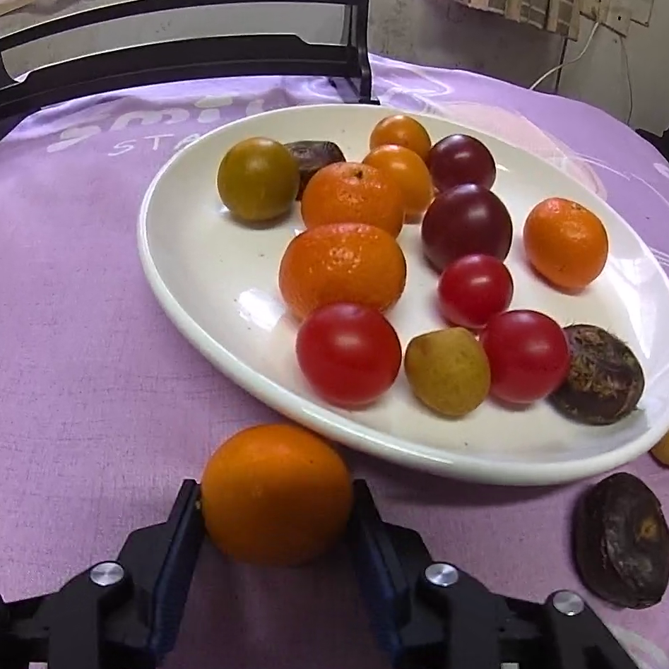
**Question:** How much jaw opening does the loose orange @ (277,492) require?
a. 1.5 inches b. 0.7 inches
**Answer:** a.

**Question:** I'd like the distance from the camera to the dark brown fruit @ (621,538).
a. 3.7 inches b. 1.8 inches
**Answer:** a.

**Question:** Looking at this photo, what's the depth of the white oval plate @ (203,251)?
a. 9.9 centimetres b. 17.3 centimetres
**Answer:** b.

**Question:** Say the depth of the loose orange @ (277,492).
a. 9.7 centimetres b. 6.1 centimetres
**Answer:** a.

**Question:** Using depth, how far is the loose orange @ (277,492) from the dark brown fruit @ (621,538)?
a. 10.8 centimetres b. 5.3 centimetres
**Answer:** a.

